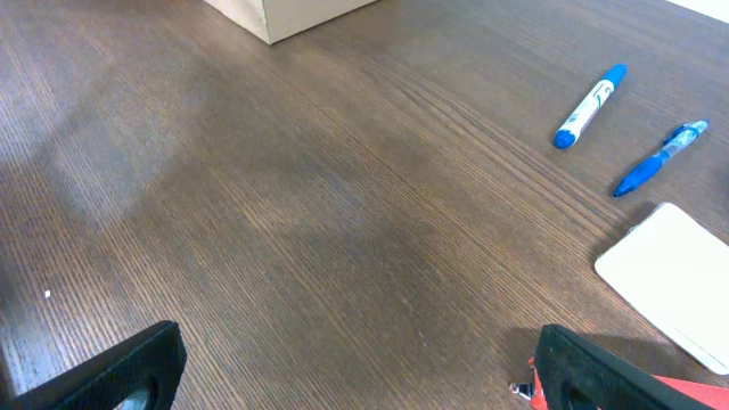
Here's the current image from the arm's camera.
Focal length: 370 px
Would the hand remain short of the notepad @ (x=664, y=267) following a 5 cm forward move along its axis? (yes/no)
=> yes
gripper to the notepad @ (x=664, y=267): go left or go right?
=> right
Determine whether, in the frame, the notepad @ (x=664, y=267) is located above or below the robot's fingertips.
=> above
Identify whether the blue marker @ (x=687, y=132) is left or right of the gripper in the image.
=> right
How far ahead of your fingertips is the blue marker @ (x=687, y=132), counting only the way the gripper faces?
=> 9.1 in
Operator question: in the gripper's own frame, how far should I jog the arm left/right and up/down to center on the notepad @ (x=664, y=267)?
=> 7.2 in right, then 2.2 in down
